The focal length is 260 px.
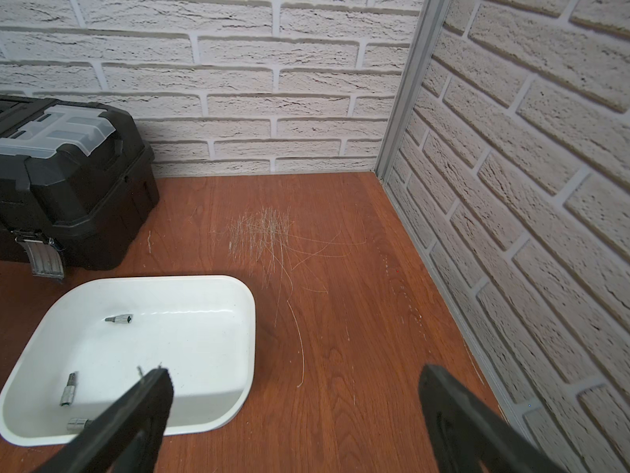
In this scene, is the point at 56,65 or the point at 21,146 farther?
the point at 56,65

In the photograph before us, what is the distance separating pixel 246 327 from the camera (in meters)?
0.365

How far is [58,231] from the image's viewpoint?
32.2 centimetres

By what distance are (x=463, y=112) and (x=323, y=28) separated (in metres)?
0.282

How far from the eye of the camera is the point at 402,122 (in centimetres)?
60.2

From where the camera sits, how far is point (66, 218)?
0.320 meters

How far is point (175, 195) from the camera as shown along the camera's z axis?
538 millimetres

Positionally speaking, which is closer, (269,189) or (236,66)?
(236,66)

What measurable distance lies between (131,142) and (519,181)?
0.577 metres

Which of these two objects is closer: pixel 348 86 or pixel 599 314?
pixel 599 314

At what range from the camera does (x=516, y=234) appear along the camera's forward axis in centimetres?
37.9

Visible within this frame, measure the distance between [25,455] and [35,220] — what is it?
0.800 feet

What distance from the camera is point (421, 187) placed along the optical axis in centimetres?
57.3

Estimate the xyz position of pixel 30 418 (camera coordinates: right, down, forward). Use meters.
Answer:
(-0.294, 0.176, 0.255)

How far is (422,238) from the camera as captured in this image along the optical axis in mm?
582

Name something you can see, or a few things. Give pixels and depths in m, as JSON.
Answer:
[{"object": "box", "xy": [251, 319], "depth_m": 0.321}]

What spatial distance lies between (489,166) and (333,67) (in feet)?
1.084

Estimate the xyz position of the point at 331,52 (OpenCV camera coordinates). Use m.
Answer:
(0.030, -0.330, 0.507)
